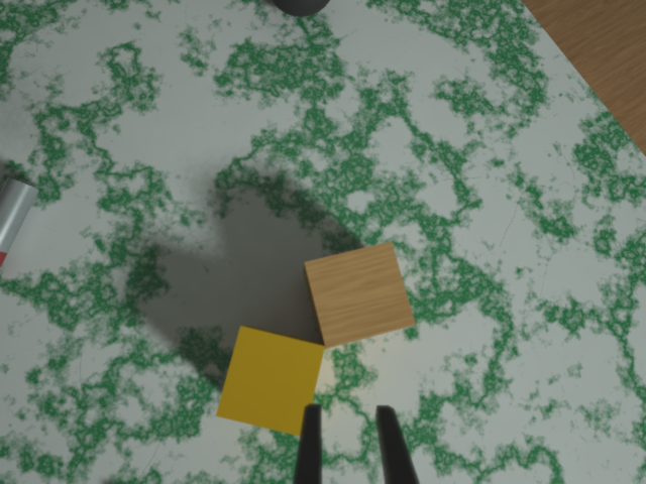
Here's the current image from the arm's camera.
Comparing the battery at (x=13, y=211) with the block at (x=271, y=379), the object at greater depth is the battery.
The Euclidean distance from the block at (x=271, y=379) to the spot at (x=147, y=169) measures 5.2 inches.
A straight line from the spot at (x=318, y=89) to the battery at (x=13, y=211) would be 6.8 inches long.
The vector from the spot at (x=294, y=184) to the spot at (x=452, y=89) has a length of 4.5 inches.
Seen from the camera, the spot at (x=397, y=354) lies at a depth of 8.5 inches.
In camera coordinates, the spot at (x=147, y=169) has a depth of 8.9 inches.
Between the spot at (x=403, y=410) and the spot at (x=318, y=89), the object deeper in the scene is the spot at (x=318, y=89).
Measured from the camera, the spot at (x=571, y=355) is 8.7 inches away.
